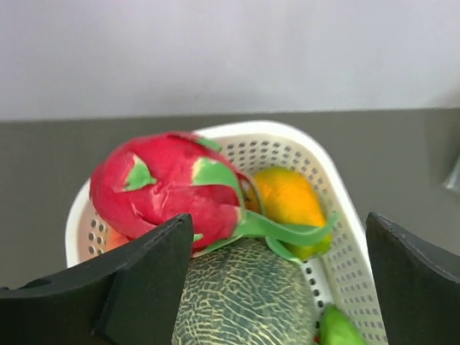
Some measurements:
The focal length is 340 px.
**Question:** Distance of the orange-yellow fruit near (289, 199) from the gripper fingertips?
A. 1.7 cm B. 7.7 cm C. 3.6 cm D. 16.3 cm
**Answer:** D

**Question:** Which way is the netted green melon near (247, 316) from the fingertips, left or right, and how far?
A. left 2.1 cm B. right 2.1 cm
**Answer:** A

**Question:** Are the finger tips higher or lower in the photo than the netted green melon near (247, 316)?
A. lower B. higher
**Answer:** B

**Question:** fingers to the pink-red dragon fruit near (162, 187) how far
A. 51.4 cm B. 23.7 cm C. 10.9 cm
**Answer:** C

